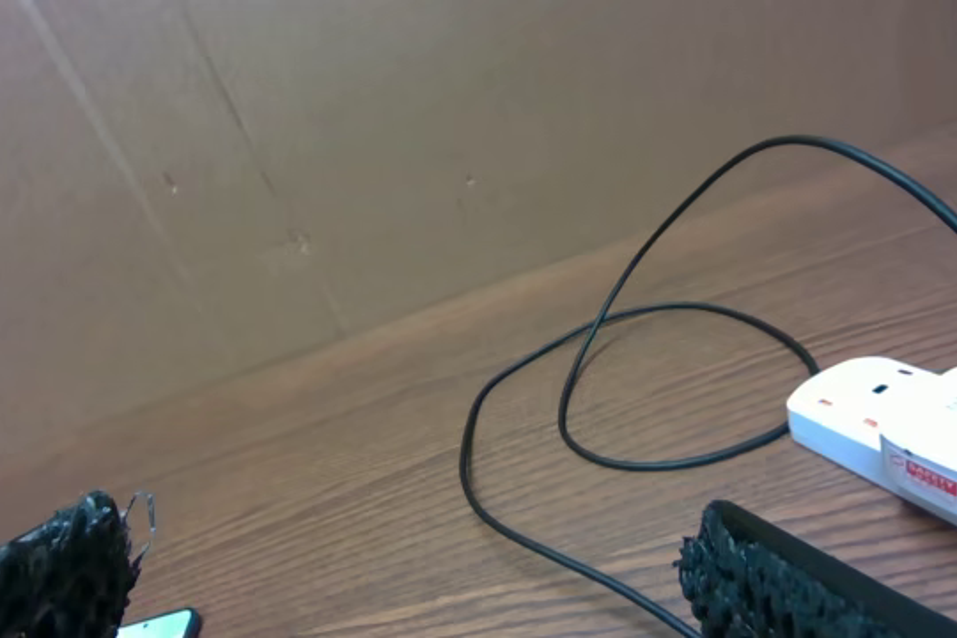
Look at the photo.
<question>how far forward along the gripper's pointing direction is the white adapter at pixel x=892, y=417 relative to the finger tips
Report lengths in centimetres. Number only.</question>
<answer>13.3</answer>
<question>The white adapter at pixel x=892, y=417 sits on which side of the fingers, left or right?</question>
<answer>right</answer>
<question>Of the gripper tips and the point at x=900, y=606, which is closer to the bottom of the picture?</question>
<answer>the point at x=900, y=606</answer>
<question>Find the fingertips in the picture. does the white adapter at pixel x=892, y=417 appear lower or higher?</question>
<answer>higher</answer>
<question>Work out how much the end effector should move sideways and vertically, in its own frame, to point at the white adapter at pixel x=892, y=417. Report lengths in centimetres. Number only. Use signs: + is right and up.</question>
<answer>20.0, -6.9</answer>
